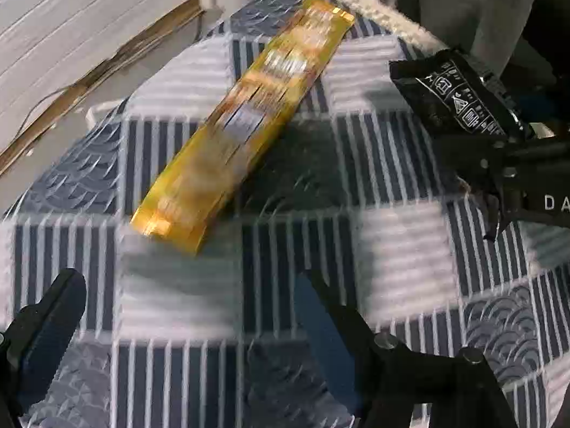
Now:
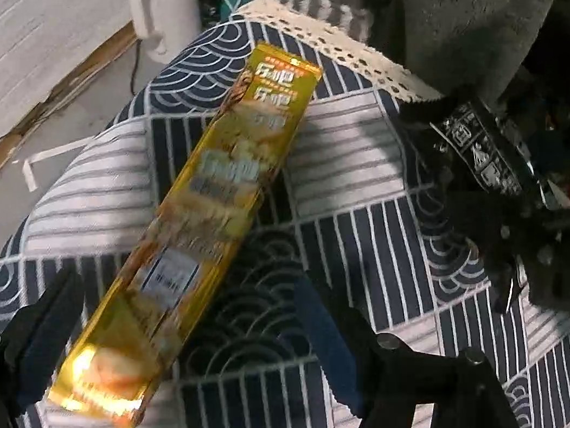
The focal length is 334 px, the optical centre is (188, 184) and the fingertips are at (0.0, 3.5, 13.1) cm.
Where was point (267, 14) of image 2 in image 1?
out of view
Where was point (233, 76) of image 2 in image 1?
[288, 16]
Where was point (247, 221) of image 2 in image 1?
[294, 105]
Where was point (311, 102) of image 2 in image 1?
[345, 39]
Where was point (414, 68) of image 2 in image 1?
[427, 26]
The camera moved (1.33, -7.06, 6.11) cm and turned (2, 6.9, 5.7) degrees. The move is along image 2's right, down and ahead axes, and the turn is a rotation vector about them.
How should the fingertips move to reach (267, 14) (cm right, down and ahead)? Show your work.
In image 1: out of view, so can't triangulate
Depth by eye ≈ 21.7 cm
Right of the camera ≈ 5.8 cm
Down from the camera ≈ -12.4 cm
From the fingertips = (right, down, depth) - fingertips = (5.8, -12.4, 21.7) - (0.0, 3.5, 13.1) = (5.8, -15.9, 8.6) cm
Between the fingers? no
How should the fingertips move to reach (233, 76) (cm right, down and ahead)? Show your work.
In image 1: (288, 16)
Lens distortion: too large to triangulate
Depth by eye ≈ 20.6 cm
Right of the camera ≈ 2.9 cm
Down from the camera ≈ -6.9 cm
From the fingertips = (right, down, depth) - fingertips = (2.9, -6.9, 20.6) - (0.0, 3.5, 13.1) = (2.9, -10.4, 7.5) cm
Between the fingers? no
